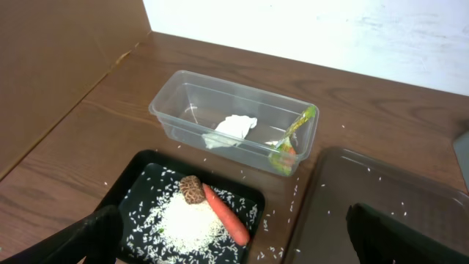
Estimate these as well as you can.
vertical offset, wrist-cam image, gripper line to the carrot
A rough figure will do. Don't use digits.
down: twenty-five centimetres
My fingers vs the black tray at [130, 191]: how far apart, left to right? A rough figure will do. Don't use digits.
left: twenty centimetres
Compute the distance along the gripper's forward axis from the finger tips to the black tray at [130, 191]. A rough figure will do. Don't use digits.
twenty-nine centimetres
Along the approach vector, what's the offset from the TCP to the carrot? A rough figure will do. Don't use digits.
twenty-two centimetres
